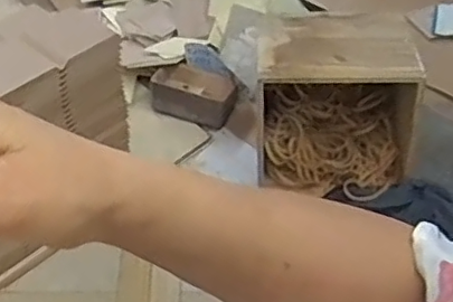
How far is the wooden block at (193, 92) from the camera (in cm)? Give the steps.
Edge pixels: (150, 78), (234, 105)
Actual size: about 14.1 cm
Apparent size = sqrt((234 - 150)^2 + (105 - 78)^2) = 88 px
Focal length: about 660 px
Depth = focal length * actual size / apparent size = 660 * 14.1 / 88 = 105.8 cm
